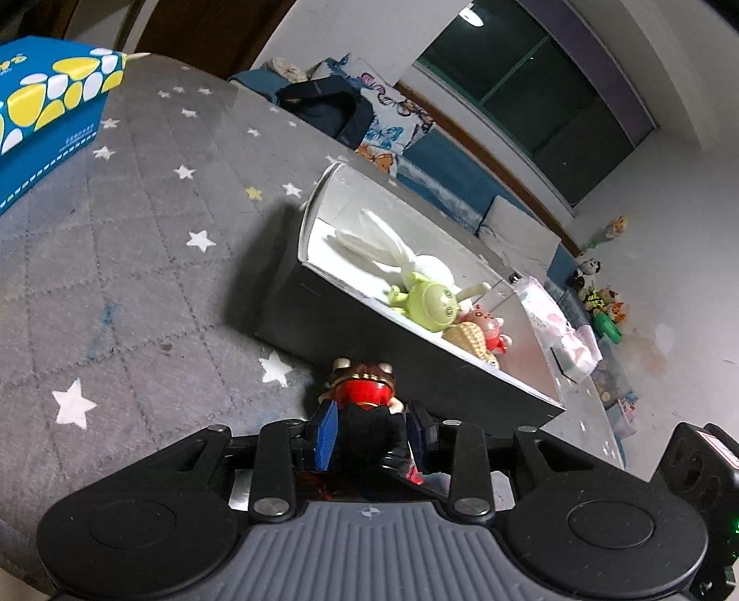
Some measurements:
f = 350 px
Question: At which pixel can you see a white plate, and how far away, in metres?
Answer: Not in this picture

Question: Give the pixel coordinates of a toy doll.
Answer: (365, 393)

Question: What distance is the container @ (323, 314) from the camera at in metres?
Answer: 0.200 m

